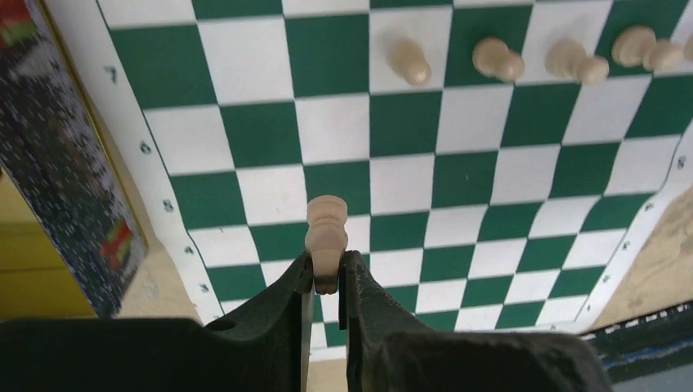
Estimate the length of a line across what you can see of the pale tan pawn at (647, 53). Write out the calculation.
Actual span ~ 1.9 cm
Endpoints: (645, 69), (651, 29)
Apparent span = sqrt((651 - 645)**2 + (69 - 29)**2) = 40 px
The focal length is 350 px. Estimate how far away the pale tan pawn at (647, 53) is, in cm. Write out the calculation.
Distance = focal length * actual span / apparent span = 350 * 1.9 / 40 = 16.6 cm
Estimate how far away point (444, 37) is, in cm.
15.9
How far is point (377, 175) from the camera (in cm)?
20.1
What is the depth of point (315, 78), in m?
0.166
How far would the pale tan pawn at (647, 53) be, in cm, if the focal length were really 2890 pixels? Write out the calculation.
Distance = focal length * actual span / apparent span = 2890 * 1.9 / 40 = 137.3 cm
